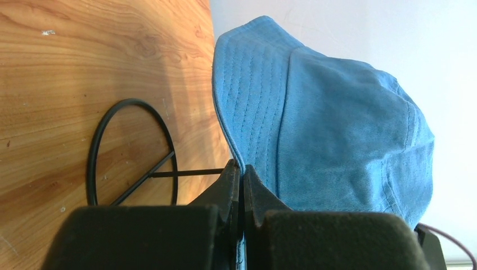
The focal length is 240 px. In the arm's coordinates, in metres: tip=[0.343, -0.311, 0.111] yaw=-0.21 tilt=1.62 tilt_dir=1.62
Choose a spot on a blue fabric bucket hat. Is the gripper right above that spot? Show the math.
Blue fabric bucket hat: at (322, 120)
Where the gripper would land: (94, 187)
Offset right in the image ≈ -0.006 m (as if seen from straight overhead; perspective puts the point's pixel right of the landing spot)
Offset up in the image ≈ 0.029 m
Image right, in the arm's axes = (cos(yaw), sin(yaw)) = (cos(-0.21), sin(-0.21)) = (0.978, -0.208)
Image up, in the arm's axes = (-sin(yaw), cos(yaw)) = (0.208, 0.978)
Move = offset right * image right + offset up * image up = -0.006 * (0.978, -0.208) + 0.029 * (0.208, 0.978) = (0.000, 0.030) m
Goal = tip + move = (0.343, -0.311) + (0.000, 0.030) = (0.343, -0.281) m
Distance to move = sqrt(0.000^2 + 0.030^2) = 0.030 m
Lined up (within 0.02 m)? 0.030 >= 0.02, so no
